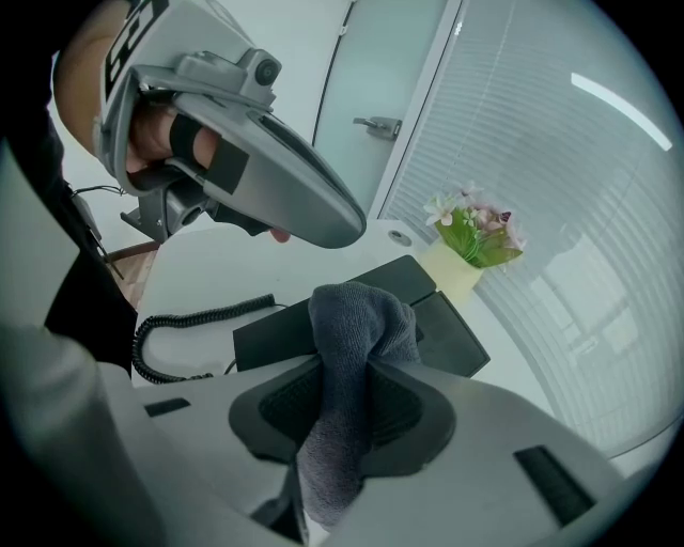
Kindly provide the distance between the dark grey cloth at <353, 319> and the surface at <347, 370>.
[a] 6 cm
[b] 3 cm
b
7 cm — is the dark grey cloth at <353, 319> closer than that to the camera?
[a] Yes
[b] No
b
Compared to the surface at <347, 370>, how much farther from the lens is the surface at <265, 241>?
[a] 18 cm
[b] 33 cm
a
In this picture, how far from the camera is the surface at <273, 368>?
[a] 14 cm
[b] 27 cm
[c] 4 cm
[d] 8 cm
d
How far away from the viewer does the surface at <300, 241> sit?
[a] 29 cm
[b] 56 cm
a
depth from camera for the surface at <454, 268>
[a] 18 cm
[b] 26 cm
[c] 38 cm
b
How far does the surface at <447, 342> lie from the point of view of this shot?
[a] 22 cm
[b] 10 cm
b
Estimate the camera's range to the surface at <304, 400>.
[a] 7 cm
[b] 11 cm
a
